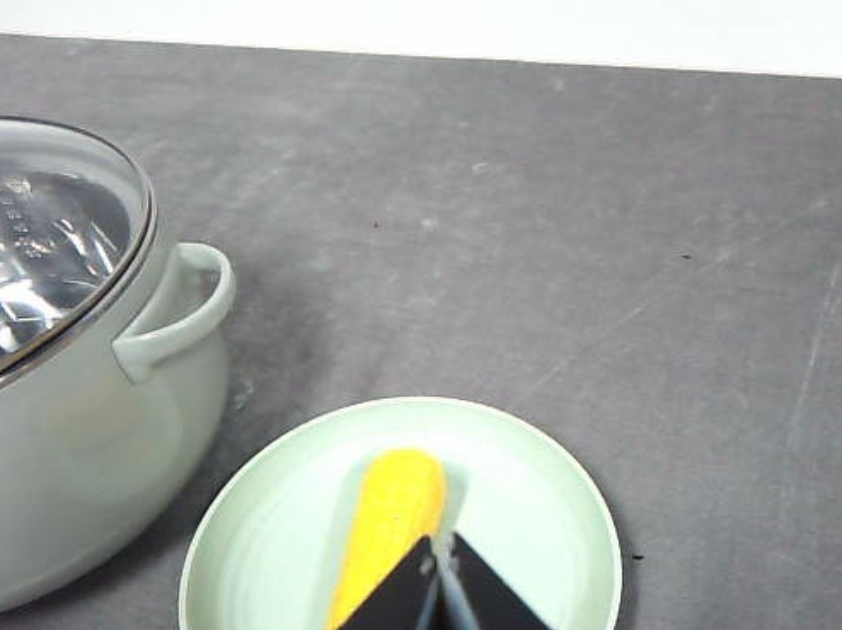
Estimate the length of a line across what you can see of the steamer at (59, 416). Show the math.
Physical size ≈ 23.7 cm
Opposite edges: (59, 125), (59, 588)
Apparent size = 588 - 125 = 463 px
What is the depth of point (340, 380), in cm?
46.5
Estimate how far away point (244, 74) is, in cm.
76.1
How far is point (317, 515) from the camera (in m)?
0.393
